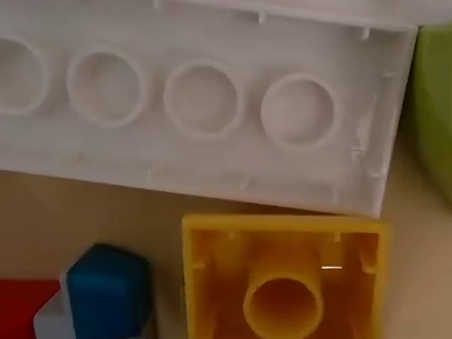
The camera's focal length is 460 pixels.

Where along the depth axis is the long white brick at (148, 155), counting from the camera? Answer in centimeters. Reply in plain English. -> It's about 8 centimeters away.
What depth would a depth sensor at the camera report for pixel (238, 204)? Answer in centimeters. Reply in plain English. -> Pixel (238, 204) sits about 9 centimeters away.
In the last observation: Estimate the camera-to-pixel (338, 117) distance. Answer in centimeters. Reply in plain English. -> Looks like 8 centimeters.
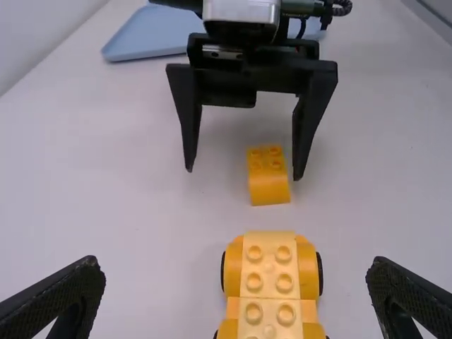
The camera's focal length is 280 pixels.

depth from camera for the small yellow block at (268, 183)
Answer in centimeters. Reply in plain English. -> Somewhere near 22 centimeters.
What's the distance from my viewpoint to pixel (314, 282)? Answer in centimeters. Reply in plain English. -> It's about 15 centimeters away.
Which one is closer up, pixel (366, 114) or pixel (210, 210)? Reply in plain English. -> Closer: pixel (210, 210)
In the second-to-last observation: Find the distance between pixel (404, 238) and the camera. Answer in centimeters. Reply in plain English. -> I'd say 9 centimeters.
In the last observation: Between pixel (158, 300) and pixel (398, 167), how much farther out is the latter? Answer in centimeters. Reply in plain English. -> Estimated 5 centimeters.
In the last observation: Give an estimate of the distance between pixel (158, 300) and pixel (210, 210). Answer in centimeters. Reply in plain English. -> About 8 centimeters.
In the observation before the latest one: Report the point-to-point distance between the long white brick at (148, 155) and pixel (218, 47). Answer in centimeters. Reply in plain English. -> I get 2 centimeters.
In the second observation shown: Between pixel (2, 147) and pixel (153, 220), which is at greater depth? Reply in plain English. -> Pixel (2, 147) sits farther back.
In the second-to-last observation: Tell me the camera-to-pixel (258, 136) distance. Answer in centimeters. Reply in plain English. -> Its depth is about 8 centimeters.
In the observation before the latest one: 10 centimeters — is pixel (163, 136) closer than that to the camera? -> yes
